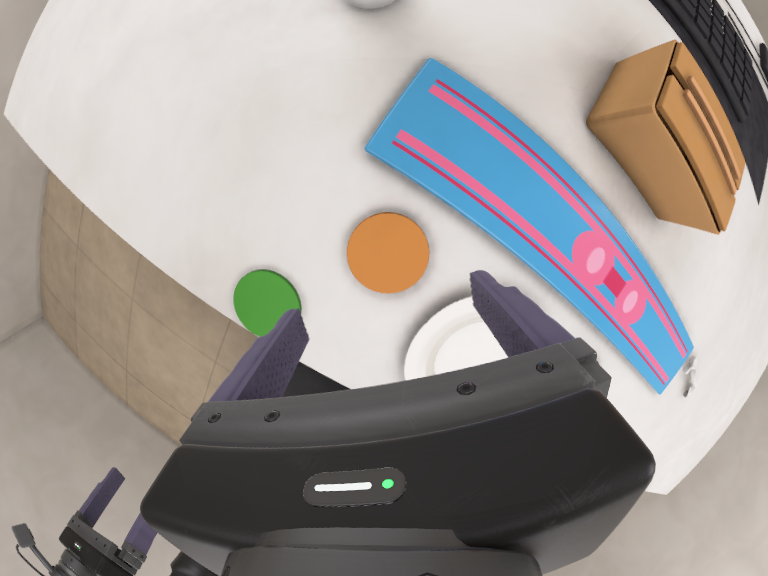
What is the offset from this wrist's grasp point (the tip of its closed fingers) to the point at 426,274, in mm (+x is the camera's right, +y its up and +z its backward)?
(47, 28, -145)

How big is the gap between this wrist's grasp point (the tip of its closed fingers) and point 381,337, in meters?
0.178

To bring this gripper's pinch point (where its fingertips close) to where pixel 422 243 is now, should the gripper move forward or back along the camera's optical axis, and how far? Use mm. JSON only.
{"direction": "forward", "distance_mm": 122}

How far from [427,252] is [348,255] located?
0.085m

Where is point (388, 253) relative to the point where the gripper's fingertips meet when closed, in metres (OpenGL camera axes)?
(0.003, 0.049, -0.126)

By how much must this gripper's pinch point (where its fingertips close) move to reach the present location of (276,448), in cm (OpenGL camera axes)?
(-2.6, -2.4, 12.8)

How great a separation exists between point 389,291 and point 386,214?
0.278 ft

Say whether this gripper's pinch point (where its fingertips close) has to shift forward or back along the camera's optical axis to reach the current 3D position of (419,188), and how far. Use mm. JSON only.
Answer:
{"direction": "forward", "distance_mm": 114}

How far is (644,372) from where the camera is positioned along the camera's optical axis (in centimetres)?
36.8

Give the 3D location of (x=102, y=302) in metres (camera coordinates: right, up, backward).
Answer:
(-1.670, -0.086, -1.167)

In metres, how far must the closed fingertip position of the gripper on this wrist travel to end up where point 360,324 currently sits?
0.172

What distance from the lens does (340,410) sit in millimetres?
67

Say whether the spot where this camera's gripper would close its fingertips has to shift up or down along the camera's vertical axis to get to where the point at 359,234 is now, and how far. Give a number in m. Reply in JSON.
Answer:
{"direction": "up", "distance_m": 0.069}

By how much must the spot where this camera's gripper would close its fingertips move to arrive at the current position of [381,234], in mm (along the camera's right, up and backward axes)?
(-4, 69, -120)

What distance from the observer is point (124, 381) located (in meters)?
1.355

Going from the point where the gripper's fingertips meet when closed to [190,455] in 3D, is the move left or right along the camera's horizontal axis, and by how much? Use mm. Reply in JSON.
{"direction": "left", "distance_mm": 51}

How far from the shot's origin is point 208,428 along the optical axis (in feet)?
0.217

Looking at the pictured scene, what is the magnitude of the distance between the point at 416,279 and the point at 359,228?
0.083 m

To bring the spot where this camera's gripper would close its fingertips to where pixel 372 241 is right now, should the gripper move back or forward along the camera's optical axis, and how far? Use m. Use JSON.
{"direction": "forward", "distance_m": 0.122}

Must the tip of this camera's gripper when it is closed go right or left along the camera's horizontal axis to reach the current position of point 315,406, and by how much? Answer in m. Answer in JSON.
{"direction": "left", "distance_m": 0.019}
